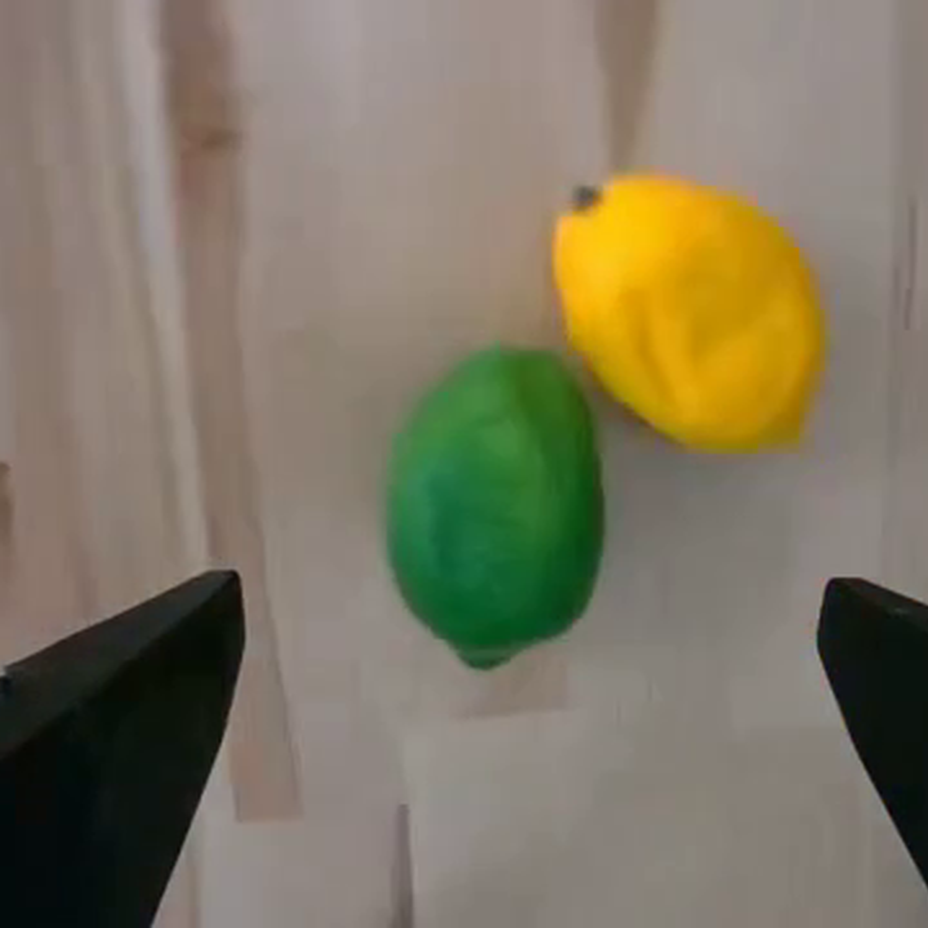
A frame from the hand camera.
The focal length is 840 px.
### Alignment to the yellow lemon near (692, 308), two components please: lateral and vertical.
3.2 cm to the right, then 3.0 cm up

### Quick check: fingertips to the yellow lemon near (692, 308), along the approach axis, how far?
around 6.6 cm

